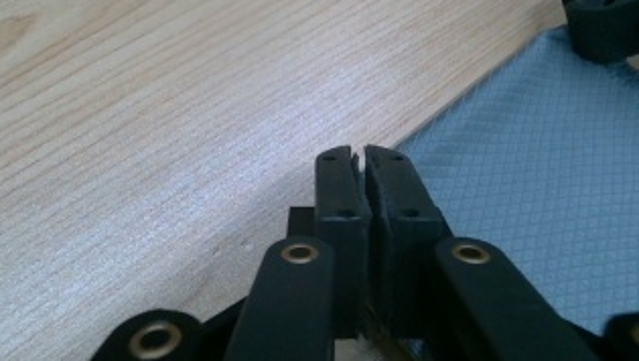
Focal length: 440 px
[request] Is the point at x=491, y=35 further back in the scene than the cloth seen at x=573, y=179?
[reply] Yes.
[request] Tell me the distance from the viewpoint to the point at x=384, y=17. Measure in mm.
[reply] 142mm.
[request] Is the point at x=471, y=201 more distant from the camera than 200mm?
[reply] No.
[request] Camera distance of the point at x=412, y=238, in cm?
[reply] 7.3cm.
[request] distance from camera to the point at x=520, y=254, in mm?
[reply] 100mm.
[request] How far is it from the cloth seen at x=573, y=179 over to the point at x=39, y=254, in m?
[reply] 0.139m.
